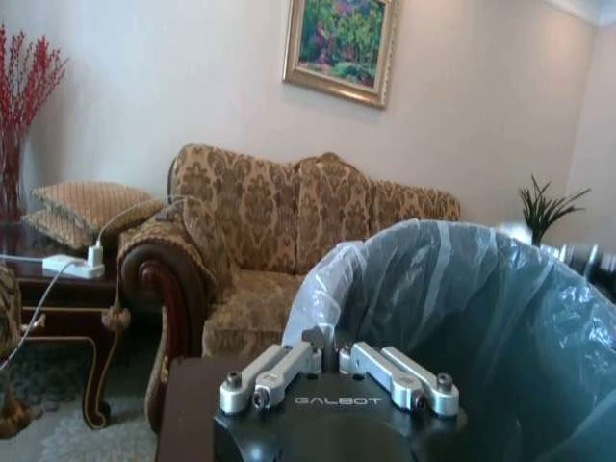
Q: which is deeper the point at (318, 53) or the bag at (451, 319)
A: The point at (318, 53) is further.
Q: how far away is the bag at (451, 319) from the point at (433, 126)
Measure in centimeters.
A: My estimate is 249.8 cm.
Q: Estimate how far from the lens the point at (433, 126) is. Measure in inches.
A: 99.0 in from the camera.
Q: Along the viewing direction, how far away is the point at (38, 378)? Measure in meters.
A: The depth is 1.417 m.
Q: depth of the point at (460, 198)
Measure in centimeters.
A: It's 268.5 cm away.
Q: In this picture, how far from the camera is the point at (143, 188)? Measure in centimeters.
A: Around 192.8 cm.
